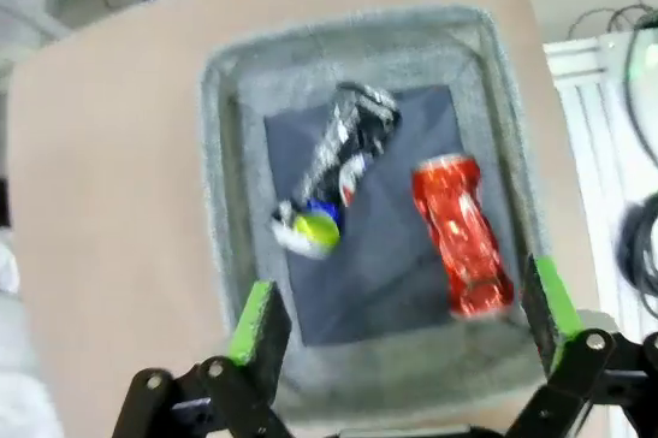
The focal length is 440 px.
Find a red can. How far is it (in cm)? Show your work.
Position in the image: (462, 243)
Edge pixels: (438, 158), (483, 313)
Apparent size = sqrt((483 - 438)^2 + (313 - 158)^2) = 161 px
True size: about 11.8 cm
Distance = focal length * true size / apparent size = 440 * 11.8 / 161 = 32.2 cm
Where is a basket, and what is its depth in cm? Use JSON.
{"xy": [227, 171], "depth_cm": 30.8}
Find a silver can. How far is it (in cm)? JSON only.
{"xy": [342, 153], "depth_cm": 31.6}
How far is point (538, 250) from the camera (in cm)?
28.4
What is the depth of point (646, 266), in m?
0.47
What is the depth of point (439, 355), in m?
0.33
